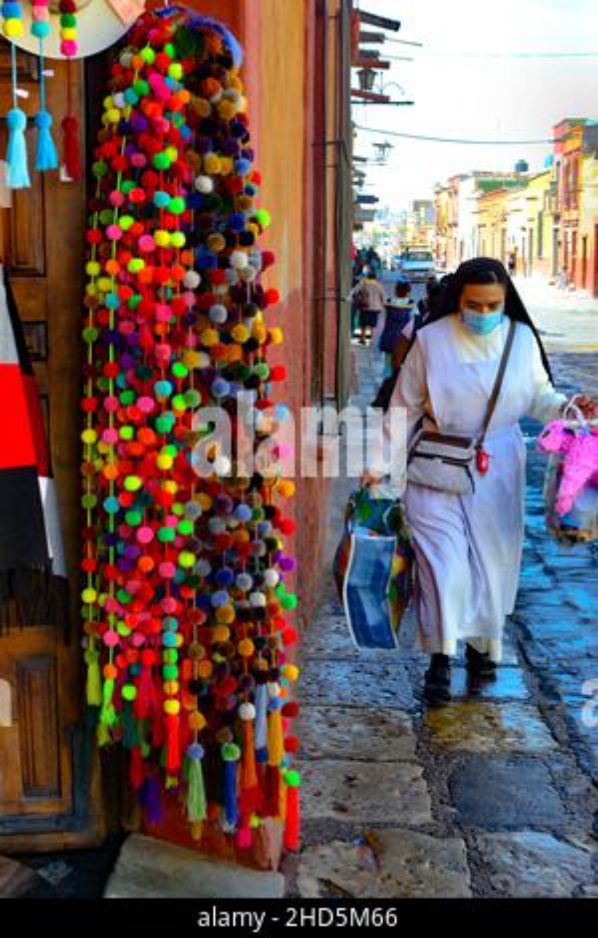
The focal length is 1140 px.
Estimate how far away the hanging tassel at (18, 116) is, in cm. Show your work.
Edge pixels: (15, 45), (15, 191)
True size ≈ 35.2 cm
Size in pixels = 191 − 45 = 146 px
Distance from the camera = focal length × true size ÷ size in pixels = 1140 × 35.2 ÷ 146 = 274.8 cm
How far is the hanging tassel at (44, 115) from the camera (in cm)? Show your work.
Edge pixels: (42, 40), (45, 173)
True size ≈ 32.5 cm
Size in pixels = √((45 − 42)² + (173 − 40)²) = 133 px
Distance from the camera = focal length × true size ÷ size in pixels = 1140 × 32.5 ÷ 133 = 278.6 cm
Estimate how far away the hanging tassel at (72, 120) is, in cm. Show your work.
Edge pixels: (70, 61), (72, 181)
True size ≈ 30.8 cm
Size in pixels = √((72 − 70)² + (181 − 61)²) = 120 px
Distance from the camera = focal length × true size ÷ size in pixels = 1140 × 30.8 ÷ 120 = 292.6 cm
